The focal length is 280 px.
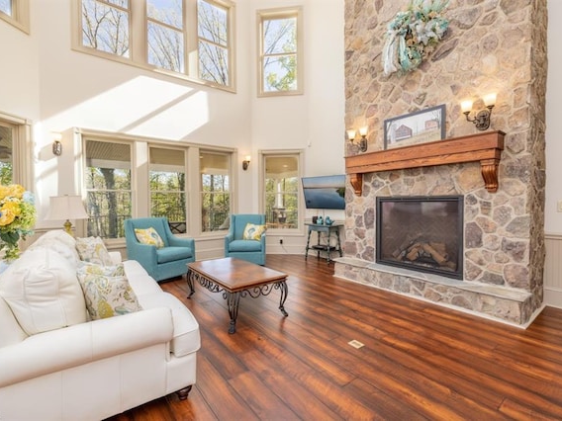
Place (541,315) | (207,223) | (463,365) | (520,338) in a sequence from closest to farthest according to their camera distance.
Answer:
(463,365) → (520,338) → (541,315) → (207,223)

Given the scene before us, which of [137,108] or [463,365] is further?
[137,108]

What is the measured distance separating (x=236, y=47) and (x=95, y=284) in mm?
5770

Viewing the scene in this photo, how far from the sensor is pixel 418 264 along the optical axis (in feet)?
11.8

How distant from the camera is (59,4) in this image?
4.14 m

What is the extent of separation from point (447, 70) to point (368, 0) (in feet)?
5.66

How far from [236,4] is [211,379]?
6.72 meters

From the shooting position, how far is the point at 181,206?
546cm

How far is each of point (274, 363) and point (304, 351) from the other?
28 centimetres

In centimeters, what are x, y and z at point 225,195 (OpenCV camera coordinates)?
(-118, -32, 599)

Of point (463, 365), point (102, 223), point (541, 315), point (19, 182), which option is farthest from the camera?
point (102, 223)

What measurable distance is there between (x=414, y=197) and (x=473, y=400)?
93.3 inches

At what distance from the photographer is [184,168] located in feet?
17.9

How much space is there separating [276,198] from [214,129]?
6.27 feet

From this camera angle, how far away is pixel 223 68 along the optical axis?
5.89 meters

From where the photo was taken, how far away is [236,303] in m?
2.62

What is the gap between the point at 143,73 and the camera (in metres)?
4.87

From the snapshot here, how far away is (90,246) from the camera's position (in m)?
2.68

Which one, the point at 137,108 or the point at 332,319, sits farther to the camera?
the point at 137,108

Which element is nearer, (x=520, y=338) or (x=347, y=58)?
(x=520, y=338)

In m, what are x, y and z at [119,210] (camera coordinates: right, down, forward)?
(-2.74, -0.01, 4.82)

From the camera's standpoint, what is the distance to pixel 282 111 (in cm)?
601

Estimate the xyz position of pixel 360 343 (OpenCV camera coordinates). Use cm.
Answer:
(67, 112, 237)
